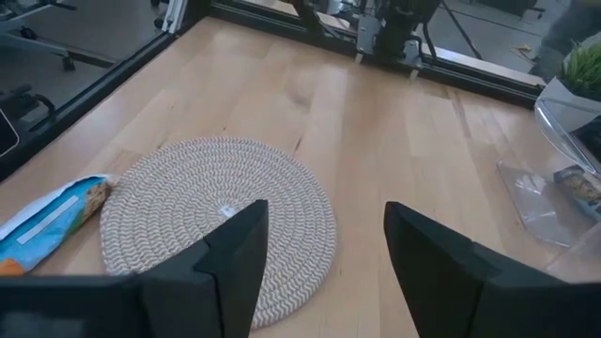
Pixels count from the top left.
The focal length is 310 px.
the bright blue bar at x=52, y=218 left/right of gripper	left
the bright blue bar at x=52, y=218 camera depth (cm)	22
